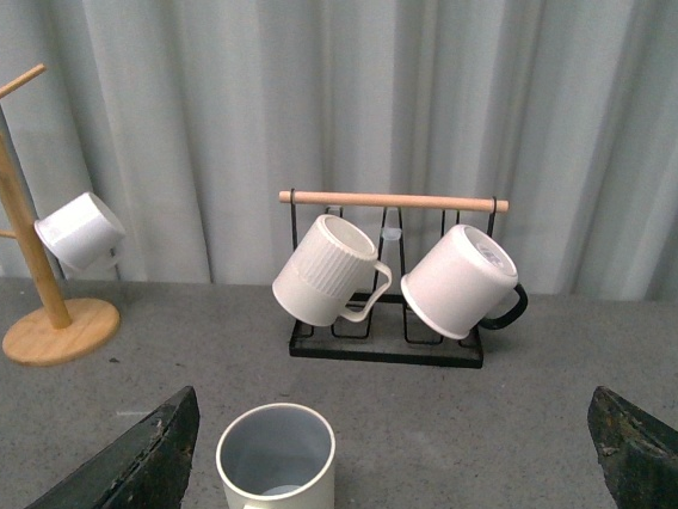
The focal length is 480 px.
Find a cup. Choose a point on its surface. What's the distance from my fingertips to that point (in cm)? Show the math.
Where the fingertips would meet: at (383, 399), depth ≈ 10.0 cm
Cup: at (275, 454), depth ≈ 38.7 cm
Forward = object depth − fingertip depth = 38.7 − 10.0 = 28.7 cm
Right of the fingertips ≈ -6.6 cm
Down from the fingertips ≈ 11.0 cm
Straight-line distance = √(forward² + right² + down²) = √(28.7² + (-6.6)² + 11.0²) = 31.4 cm
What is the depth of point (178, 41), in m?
0.55
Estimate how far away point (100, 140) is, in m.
0.62
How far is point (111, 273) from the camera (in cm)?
71.8
